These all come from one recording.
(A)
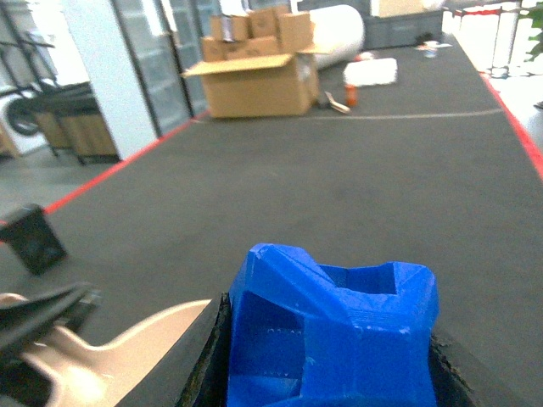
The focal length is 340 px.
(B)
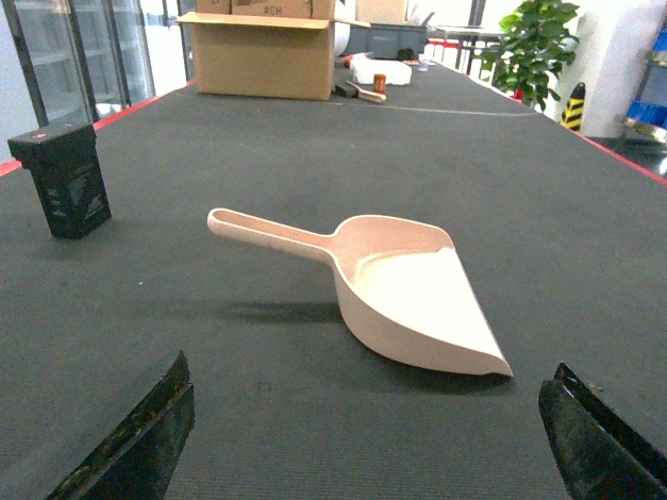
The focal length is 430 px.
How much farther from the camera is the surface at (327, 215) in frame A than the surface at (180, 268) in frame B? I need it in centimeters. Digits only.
22.7
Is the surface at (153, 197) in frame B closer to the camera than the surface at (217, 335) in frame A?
no
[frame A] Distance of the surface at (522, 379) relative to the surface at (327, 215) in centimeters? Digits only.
43.6
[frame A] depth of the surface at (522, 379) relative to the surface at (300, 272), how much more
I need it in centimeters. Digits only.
32.1
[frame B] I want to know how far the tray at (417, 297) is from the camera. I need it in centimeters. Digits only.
46.3
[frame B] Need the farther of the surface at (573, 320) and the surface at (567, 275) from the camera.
surface at (567, 275)
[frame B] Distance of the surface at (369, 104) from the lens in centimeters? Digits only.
156.3
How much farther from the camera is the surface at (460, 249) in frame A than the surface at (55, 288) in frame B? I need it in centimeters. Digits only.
12.1
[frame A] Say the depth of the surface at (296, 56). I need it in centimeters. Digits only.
133.6
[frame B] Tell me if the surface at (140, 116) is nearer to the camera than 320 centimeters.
yes
